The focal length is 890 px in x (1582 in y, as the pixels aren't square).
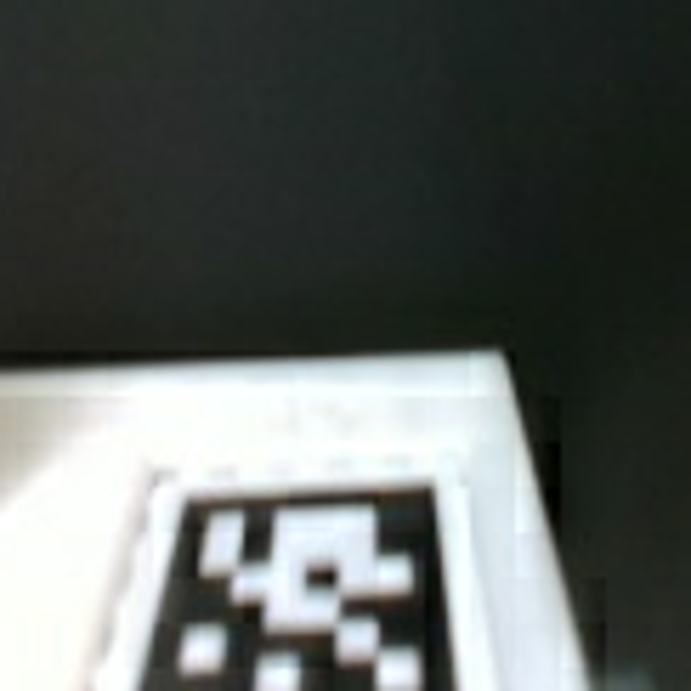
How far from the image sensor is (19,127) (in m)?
0.091

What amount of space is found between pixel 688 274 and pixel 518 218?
19mm

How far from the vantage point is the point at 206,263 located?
9.4cm

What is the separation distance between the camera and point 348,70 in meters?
0.091

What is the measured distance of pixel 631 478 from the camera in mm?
98

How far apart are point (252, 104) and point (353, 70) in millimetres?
11

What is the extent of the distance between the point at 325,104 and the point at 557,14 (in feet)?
0.080

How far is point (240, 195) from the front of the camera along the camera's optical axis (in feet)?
0.304

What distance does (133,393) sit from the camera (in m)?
0.086

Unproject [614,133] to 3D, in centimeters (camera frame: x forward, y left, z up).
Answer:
(9.2, -2.8, 1.3)

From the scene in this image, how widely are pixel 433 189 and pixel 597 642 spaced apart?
0.035m

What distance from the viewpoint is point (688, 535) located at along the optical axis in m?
0.099

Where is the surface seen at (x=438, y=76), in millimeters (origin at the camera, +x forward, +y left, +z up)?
(91, -10, 16)

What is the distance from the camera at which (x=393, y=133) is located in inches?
3.62

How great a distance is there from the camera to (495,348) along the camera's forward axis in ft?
0.314

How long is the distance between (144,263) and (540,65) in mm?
43

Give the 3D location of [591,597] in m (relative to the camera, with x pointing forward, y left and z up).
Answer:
(0.100, -0.028, -0.016)

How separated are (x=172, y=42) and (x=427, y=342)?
3.2 cm
